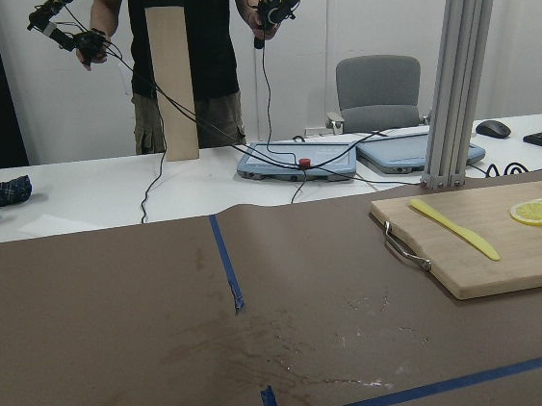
Query: Depth estimate for the spot at pixel (309,154), please.
Result: It's roughly 118.3cm from the lens.
Query: Between the spot at pixel (325,280) and the spot at pixel (271,103), which is at greater depth?
Result: The spot at pixel (271,103) is the farther one.
Query: I'd like the distance from the camera to the spot at pixel (456,255).
Result: Roughly 53.1cm from the viewpoint.
Query: The spot at pixel (375,163) further away than the spot at pixel (485,132)? Yes or no?
Result: No
Query: What's the camera's distance to the spot at pixel (501,260)?
Result: 52.0cm from the camera.
